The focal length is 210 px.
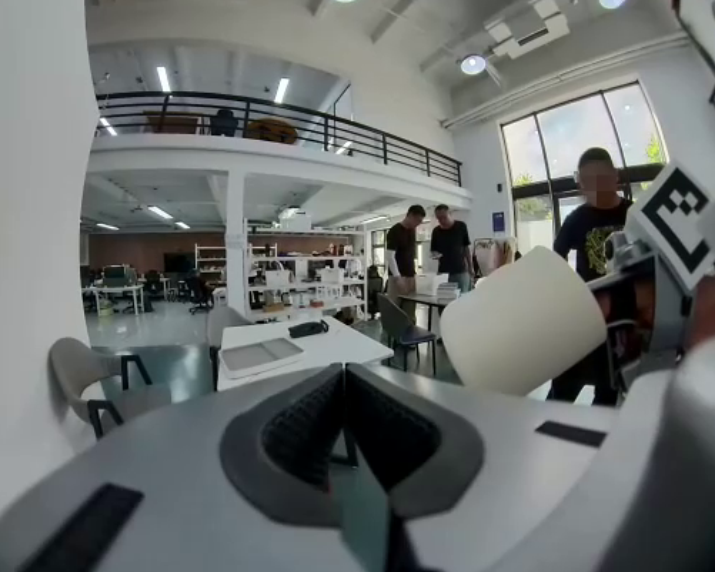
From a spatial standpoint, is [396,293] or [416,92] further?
[416,92]

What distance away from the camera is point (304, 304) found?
3.492 metres

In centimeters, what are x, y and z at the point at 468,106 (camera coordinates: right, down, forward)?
(311.4, -467.0, 426.4)

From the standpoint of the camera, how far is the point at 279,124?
2779 mm

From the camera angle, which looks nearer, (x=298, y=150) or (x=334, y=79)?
(x=298, y=150)

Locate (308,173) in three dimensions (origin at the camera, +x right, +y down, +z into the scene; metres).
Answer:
(-0.710, -1.673, 2.862)

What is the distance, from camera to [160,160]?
1815 millimetres

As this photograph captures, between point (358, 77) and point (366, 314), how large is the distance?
4.916 m

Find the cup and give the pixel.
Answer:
[521, 320]

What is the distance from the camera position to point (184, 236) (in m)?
5.255

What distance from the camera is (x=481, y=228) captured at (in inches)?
191.49

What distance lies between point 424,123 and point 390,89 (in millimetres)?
1213

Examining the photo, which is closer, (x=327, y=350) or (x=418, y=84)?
(x=327, y=350)

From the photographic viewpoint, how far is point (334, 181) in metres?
3.082

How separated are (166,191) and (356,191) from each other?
3.982 meters

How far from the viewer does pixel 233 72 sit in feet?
10.523

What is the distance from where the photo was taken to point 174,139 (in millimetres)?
1788

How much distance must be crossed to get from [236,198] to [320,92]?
4.481m
